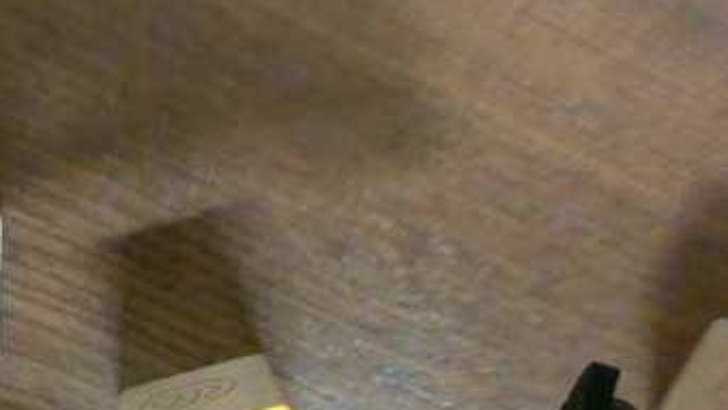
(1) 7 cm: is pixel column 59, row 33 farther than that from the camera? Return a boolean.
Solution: True
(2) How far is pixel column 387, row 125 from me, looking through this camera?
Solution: 15.7 cm.
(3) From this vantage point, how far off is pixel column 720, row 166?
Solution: 18.1 cm.
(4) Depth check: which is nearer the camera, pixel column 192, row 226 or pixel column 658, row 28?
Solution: Pixel column 192, row 226.
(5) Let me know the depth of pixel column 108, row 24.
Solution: 13.8 cm.
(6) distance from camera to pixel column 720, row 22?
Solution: 17.9 cm.
